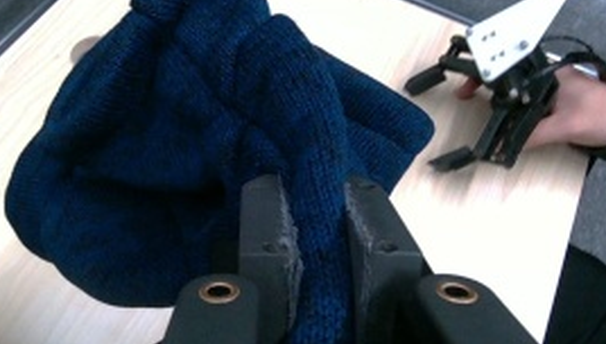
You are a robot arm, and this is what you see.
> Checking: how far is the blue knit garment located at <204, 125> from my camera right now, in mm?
145mm
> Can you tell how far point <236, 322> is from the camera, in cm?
6.6cm
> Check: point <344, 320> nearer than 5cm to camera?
no
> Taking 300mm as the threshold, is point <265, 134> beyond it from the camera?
no
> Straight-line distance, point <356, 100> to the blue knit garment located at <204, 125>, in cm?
5.3cm
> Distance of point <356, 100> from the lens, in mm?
167mm
